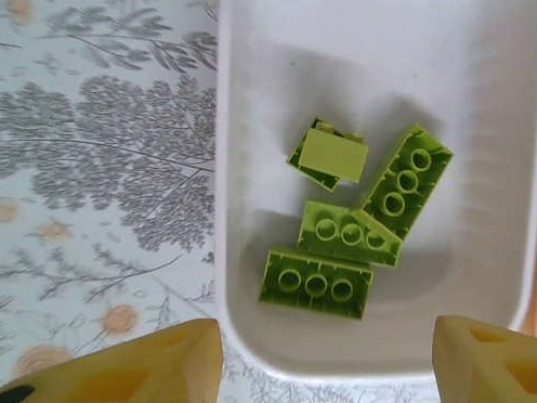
How far is it, along the gripper's heading, from the fingertips to the white bowl at pixel (382, 29)? Roughly is fine. Reply in plain English.
Answer:
About 8 in.
What is the current distance between the fingertips and the lime green bricks at pixel (351, 232)? Roughly is fine. Reply in plain English.
Answer:
About 7 in from the lime green bricks at pixel (351, 232).
To point directly at the white bowl at pixel (382, 29), which way does the arm need to shift in the wrist camera view, upward or downward? Reply in plain English.
Answer:
Up, in the camera frame.
Would a move to the left bring the gripper in line with the white bowl at pixel (382, 29)?
Answer:
no
